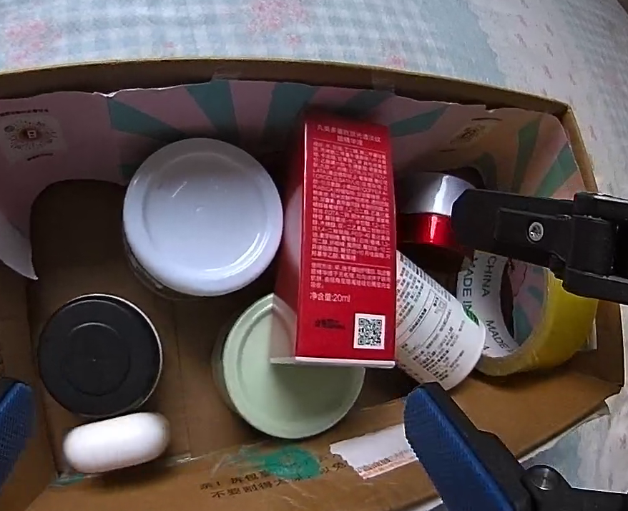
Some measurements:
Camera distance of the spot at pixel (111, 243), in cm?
roughly 20.9 centimeters
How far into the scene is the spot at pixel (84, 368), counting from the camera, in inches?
roughly 6.5 inches
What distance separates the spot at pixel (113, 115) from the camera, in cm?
roughly 15.9 centimeters
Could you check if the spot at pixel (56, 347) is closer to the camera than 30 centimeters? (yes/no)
yes
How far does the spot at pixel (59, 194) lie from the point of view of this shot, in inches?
roughly 7.9 inches
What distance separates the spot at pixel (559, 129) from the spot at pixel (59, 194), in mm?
roughly 293 millimeters
